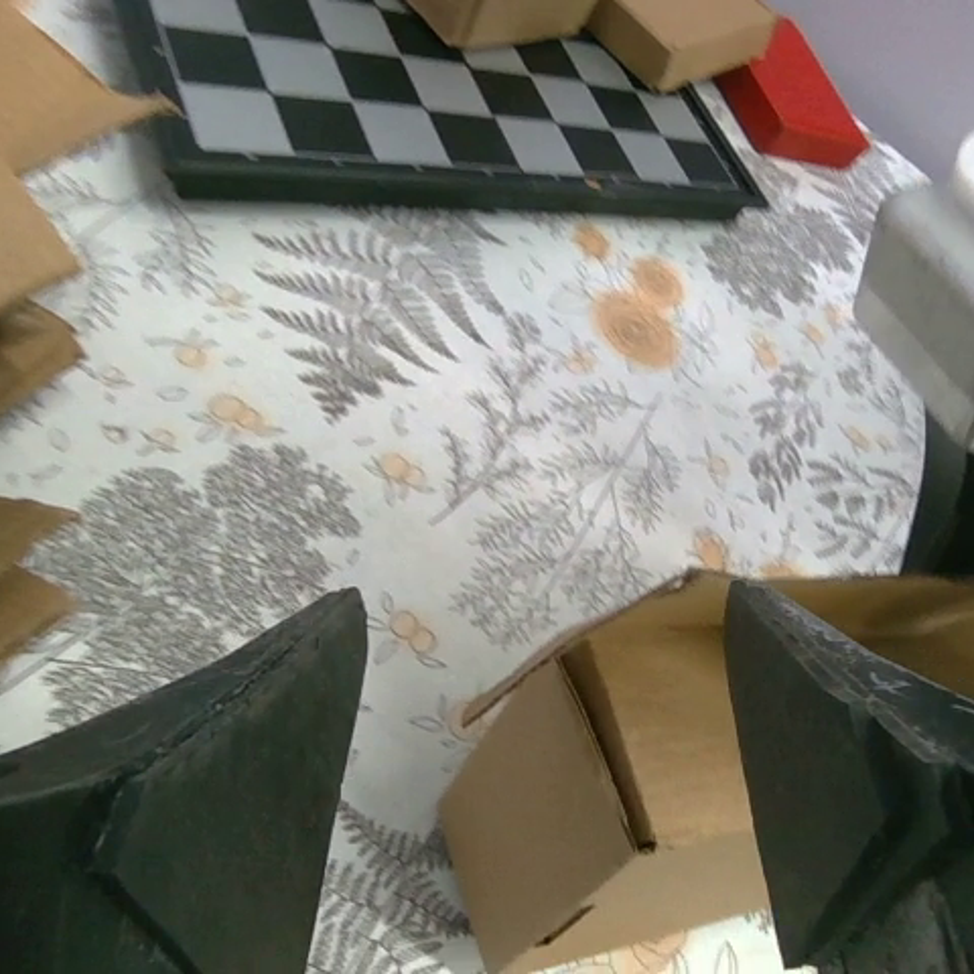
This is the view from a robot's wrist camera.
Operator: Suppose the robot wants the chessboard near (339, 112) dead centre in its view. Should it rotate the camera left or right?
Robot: Left.
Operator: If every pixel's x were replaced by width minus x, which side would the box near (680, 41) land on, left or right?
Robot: Left.
